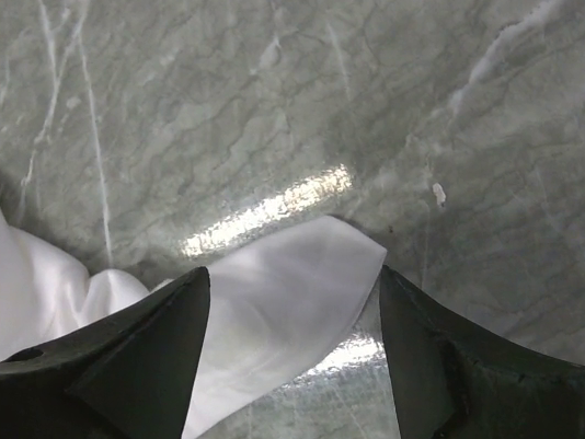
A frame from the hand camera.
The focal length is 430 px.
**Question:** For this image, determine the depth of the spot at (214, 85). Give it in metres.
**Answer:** 0.18 m.

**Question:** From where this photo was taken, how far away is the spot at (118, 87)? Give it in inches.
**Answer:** 8 in.

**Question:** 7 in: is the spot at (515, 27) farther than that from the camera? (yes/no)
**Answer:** No.

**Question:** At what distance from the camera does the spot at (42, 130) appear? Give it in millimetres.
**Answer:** 221 mm.

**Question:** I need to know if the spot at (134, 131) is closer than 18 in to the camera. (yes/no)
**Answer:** Yes.

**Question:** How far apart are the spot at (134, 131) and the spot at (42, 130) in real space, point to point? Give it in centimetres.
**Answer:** 6 cm.

